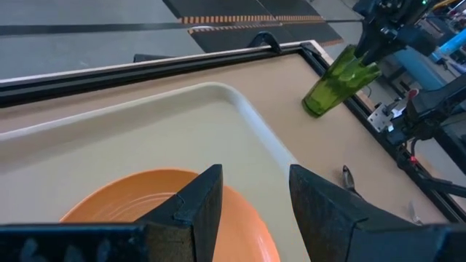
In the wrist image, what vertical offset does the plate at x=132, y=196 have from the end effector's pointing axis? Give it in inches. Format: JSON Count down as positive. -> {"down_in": 4.0}
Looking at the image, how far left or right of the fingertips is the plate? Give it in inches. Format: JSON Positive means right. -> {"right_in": -5.0}
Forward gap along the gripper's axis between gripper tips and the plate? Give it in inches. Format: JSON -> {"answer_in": 5.1}
